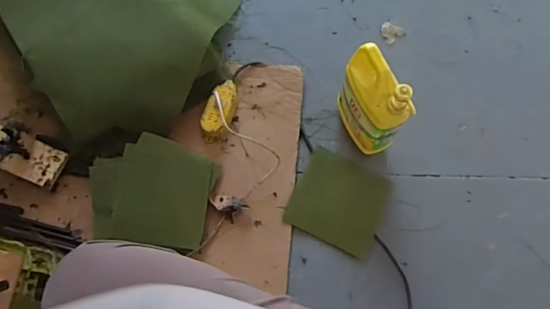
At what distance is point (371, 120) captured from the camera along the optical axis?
0.820 m

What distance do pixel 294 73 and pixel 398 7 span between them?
12.31 inches

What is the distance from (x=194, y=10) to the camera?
983 millimetres

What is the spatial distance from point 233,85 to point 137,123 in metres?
0.217

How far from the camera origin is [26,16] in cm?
91.4

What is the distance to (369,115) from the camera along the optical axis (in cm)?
81.8

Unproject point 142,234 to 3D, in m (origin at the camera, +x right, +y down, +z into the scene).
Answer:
(-0.255, 0.154, 0.862)

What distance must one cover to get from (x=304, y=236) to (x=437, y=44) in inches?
21.39

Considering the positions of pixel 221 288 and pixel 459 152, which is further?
pixel 459 152

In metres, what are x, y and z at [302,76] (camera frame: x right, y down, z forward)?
(0.062, -0.175, 1.007)

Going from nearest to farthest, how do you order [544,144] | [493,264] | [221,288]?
[221,288]
[493,264]
[544,144]

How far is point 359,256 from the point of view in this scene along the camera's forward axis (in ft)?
2.858

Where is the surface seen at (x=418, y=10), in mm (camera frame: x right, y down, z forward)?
(342, -344, 1073)

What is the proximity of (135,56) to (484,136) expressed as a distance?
76.1 centimetres

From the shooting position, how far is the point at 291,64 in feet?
3.347

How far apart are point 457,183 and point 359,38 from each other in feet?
1.300

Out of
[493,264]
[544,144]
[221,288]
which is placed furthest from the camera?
[544,144]

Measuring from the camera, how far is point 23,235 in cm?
87.8

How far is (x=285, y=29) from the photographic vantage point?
106.6cm

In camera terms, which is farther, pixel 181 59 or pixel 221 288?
pixel 181 59

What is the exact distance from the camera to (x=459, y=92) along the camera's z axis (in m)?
1.000

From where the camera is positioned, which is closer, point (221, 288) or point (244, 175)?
point (221, 288)

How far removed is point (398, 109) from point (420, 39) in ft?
1.210
